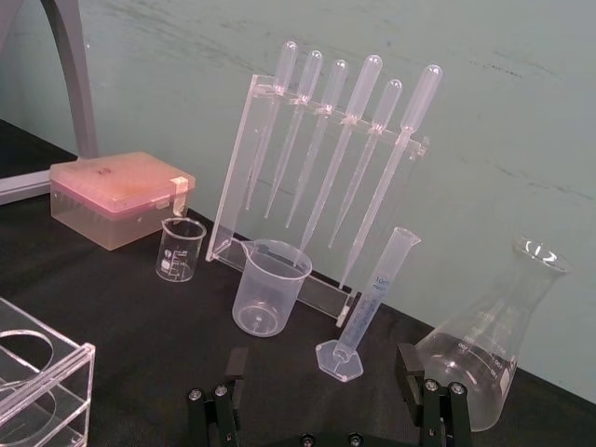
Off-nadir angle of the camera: 66°
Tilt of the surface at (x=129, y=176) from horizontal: 1°
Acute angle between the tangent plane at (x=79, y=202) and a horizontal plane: 89°
